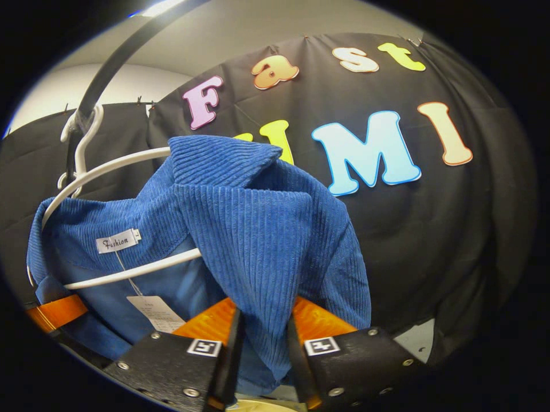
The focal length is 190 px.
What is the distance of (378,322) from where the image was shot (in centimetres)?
59.1

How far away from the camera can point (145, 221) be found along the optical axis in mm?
124

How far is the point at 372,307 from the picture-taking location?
1.944 ft

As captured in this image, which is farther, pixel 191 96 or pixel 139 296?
pixel 191 96

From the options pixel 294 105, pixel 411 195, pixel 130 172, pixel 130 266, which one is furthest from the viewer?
pixel 130 172

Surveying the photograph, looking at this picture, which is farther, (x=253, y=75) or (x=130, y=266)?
(x=253, y=75)

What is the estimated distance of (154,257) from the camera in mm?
126

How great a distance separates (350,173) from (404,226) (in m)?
0.298

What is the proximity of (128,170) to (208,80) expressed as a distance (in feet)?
2.754

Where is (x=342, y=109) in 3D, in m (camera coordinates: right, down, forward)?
(0.270, -0.425, 0.587)

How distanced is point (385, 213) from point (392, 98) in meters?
0.521

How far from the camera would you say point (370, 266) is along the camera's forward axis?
1.938 feet

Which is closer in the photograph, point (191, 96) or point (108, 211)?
point (108, 211)

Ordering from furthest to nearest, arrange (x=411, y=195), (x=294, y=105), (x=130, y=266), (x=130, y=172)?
1. (x=130, y=172)
2. (x=294, y=105)
3. (x=411, y=195)
4. (x=130, y=266)

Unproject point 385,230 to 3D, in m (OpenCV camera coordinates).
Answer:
(0.400, 0.095, 0.569)

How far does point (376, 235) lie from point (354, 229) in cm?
8.9

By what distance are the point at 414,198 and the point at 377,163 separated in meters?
0.200

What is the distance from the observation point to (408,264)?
1.752ft

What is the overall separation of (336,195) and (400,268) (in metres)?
0.417

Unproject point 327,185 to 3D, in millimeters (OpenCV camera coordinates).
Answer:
(198, -89, 661)

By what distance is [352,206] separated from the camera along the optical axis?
2.018 ft

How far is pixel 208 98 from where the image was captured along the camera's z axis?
81.1cm

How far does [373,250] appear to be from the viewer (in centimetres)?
58.6
